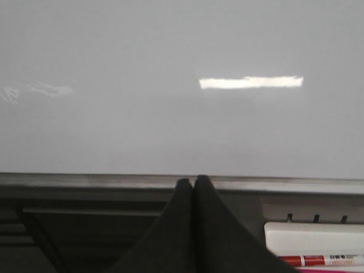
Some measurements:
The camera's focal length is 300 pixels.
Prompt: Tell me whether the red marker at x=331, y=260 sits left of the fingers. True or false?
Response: False

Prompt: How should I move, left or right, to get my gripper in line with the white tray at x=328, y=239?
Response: Right

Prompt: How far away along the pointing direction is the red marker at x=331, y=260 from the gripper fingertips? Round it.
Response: About 24 cm

